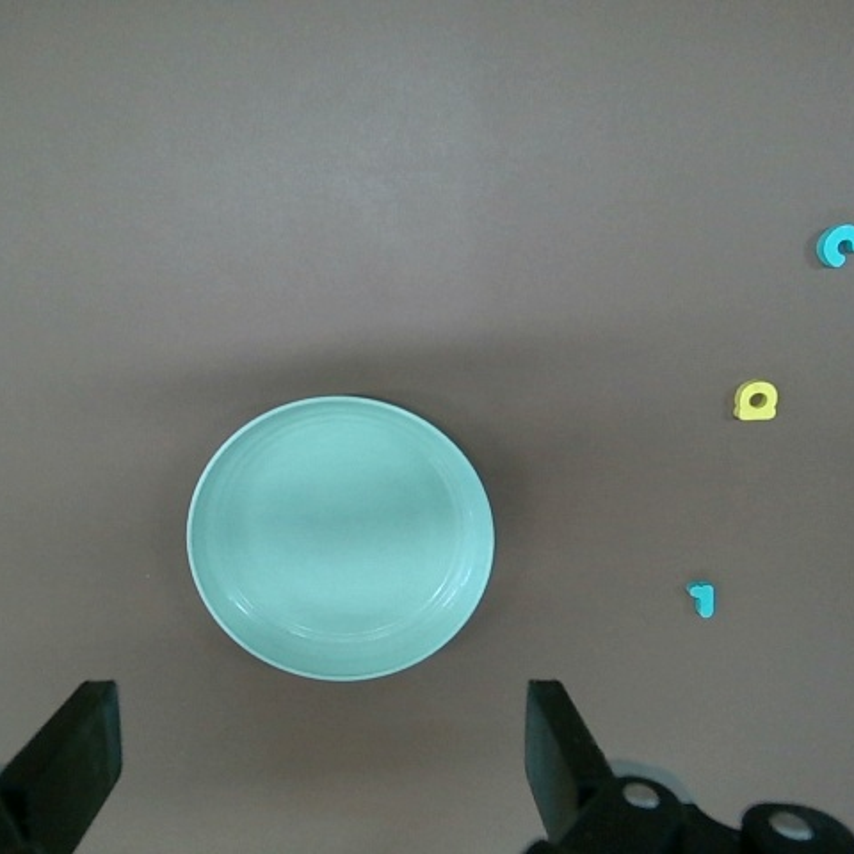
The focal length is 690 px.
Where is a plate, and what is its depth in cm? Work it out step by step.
Location: (340, 534)
Endpoints: (187, 539), (493, 539)
Apparent span = 493 - 187 = 306 px
True span ≈ 19.8 cm
Depth = focal length * true span / apparent span = 690 * 19.8 / 306 = 44.6 cm
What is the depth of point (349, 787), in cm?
52.1
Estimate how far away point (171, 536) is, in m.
0.472
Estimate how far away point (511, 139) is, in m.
0.408
